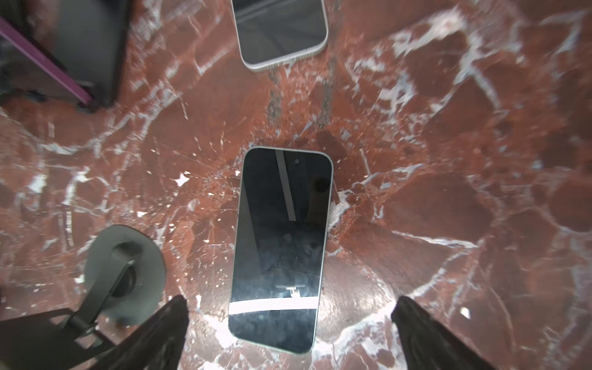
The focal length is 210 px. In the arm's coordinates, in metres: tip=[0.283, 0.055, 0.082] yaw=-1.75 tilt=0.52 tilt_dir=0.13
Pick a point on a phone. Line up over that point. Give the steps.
Phone: pixel (281, 244)
Spot straight below the gripper: (301, 257)
Error right in the image ≈ -0.016 m
Error up in the image ≈ 0.010 m
Image right, in the arm's axes = (cos(yaw), sin(yaw)) = (cos(-1.75), sin(-1.75)) = (-0.178, -0.984)
Image up, in the arm's axes = (-sin(yaw), cos(yaw)) = (0.984, -0.178)
Move = error right × image right + error up × image up = -0.016 × (-0.178, -0.984) + 0.010 × (0.984, -0.178) = (0.013, 0.014) m
Target = tip + move = (0.283, 0.055) + (0.013, 0.014) = (0.296, 0.069) m
Length of the move = √(0.013² + 0.014²) = 0.019 m
Lined up before moving (within 0.02 m)? 0.019 < 0.02, so yes
